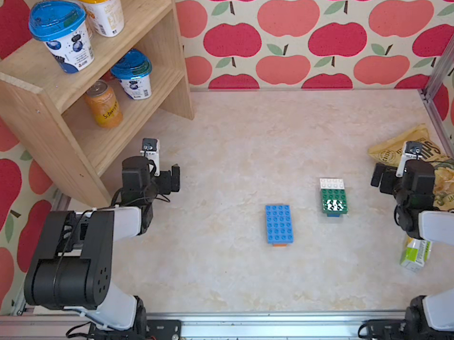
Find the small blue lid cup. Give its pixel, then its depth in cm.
(133, 69), 84.7 cm
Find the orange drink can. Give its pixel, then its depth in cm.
(104, 106), 79.8 cm
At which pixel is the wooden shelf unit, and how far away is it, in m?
(103, 69), 0.684 m
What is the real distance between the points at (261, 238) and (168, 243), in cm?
24.2
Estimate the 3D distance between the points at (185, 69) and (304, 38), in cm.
40.1
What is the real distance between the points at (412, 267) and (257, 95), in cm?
69.1
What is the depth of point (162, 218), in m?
0.939
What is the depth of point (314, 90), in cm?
122.1
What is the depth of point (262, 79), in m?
1.249
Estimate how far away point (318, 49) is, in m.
1.151
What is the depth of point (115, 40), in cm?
73.6
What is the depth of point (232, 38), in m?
1.113
